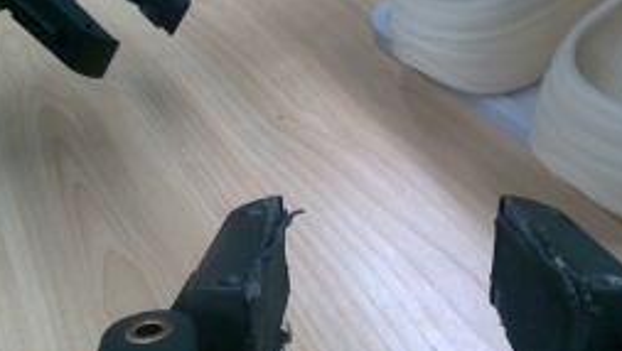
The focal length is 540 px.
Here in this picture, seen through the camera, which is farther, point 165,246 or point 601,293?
point 165,246

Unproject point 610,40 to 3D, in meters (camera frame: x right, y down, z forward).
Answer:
(0.120, -0.054, 0.209)

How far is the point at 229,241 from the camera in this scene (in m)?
0.086

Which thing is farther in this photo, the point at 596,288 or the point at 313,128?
the point at 313,128

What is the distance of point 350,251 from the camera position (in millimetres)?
241

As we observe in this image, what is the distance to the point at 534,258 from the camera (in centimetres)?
8.1

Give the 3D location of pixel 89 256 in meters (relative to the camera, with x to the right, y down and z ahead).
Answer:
(-0.112, 0.042, 0.278)

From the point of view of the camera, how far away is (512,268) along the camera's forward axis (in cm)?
9.0

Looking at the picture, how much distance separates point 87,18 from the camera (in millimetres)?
219

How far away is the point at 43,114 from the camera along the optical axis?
0.367 metres

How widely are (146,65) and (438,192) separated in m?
0.229

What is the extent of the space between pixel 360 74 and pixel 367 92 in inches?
0.63

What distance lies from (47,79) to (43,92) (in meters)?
0.014

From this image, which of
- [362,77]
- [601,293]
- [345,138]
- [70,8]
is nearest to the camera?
[601,293]

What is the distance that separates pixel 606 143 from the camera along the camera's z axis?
17.9cm

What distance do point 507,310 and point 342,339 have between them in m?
0.132

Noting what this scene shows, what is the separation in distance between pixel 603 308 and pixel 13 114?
0.394m

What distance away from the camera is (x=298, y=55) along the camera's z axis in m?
0.342

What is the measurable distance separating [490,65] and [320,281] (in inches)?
4.96

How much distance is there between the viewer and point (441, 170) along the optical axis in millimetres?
257

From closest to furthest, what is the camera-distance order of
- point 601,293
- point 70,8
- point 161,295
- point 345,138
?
point 601,293, point 70,8, point 161,295, point 345,138

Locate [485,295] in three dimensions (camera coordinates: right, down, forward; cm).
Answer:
(7.1, 4.9, 21.1)
